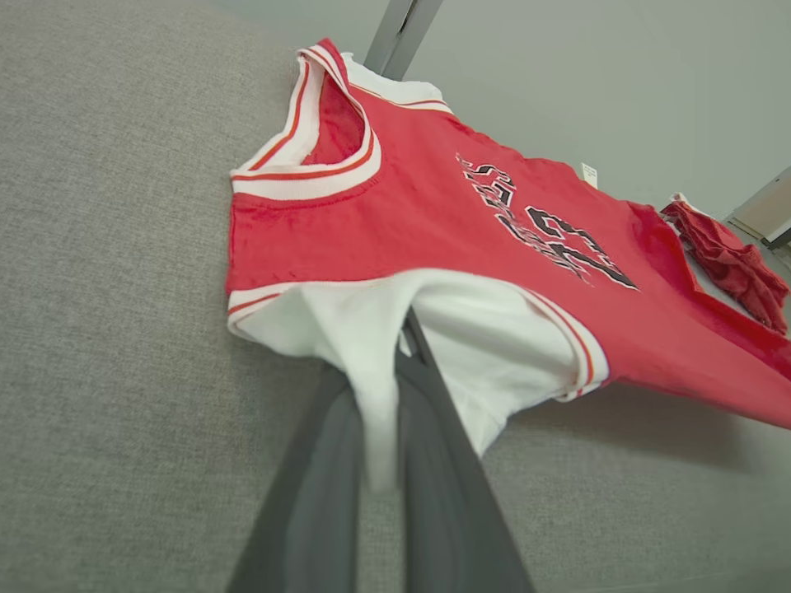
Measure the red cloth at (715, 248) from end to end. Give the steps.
True size ≈ 18.4 cm
Endpoints: (667, 207), (782, 305)
Size in the image = √((782 − 667)² + (305 − 207)²) = 151 px
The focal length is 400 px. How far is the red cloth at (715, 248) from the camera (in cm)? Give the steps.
Distance = focal length × true size / size in the image = 400 × 18.4 / 151 = 48.7 cm
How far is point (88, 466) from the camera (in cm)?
12.5
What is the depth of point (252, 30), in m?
0.360
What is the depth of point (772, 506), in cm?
27.1
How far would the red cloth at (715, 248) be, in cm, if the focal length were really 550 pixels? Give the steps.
Distance = focal length × true size / size in the image = 550 × 18.4 / 151 = 67.0 cm
